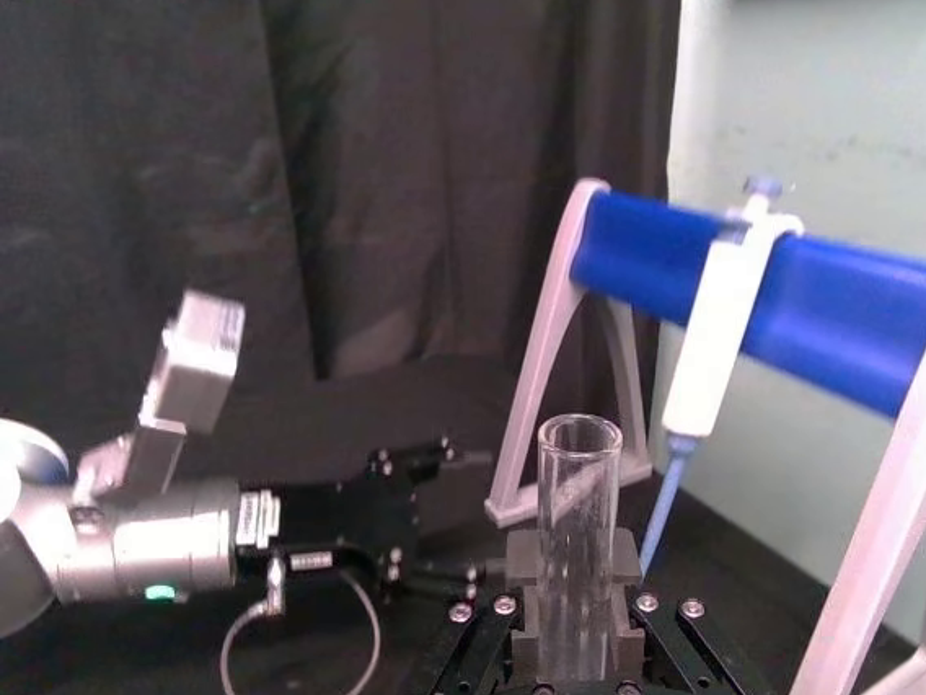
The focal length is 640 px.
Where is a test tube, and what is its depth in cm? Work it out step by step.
Location: (577, 646)
Endpoints: (540, 548), (612, 548)
Apparent size = 612 - 540 = 72 px
Actual size ≈ 1.6 cm
Distance = focal length · actual size / apparent size = 640 · 1.6 / 72 = 14.2 cm
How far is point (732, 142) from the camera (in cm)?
80.4
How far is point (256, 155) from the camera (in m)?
0.645
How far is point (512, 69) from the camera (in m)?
0.736
